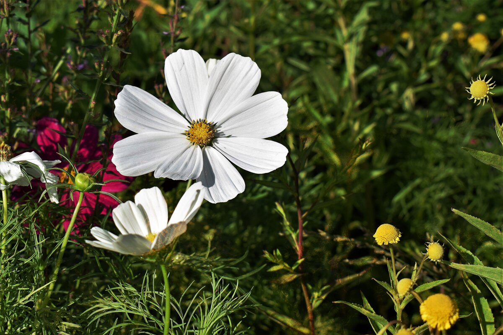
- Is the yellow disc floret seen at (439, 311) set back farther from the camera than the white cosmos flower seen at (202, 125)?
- Nope
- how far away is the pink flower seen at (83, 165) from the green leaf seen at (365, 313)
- Looks like 16.5 centimetres.
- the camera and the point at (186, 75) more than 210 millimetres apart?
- Yep
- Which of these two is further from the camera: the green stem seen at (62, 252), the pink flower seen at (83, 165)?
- I'd go with the pink flower.
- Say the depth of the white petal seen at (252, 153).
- About 34.0 centimetres from the camera.
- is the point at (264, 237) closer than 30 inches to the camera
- Yep
